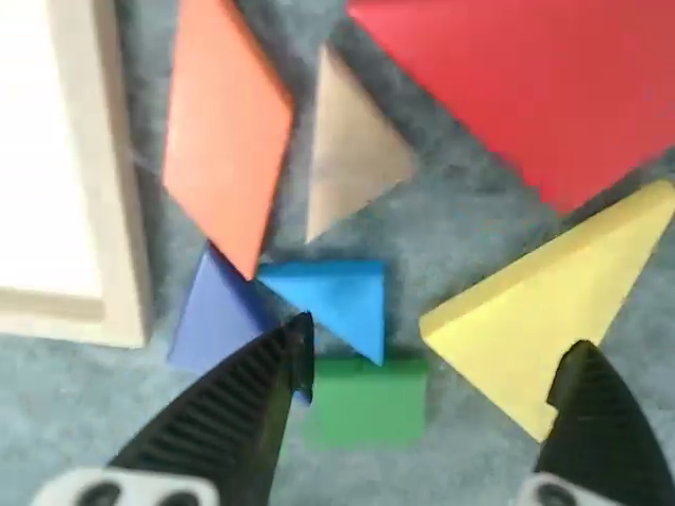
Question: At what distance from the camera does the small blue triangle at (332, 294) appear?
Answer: 12.8 centimeters

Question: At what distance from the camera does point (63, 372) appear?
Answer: 16.6 centimeters

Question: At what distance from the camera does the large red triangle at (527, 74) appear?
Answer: 9.3 centimeters

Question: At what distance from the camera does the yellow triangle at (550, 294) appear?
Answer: 12.0 centimeters

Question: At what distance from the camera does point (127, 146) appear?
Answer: 11.4 centimeters

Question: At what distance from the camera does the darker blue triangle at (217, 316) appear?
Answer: 13.5 centimeters

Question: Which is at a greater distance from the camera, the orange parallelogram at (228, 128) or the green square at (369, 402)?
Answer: the green square

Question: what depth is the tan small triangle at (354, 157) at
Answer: 10.5 centimeters

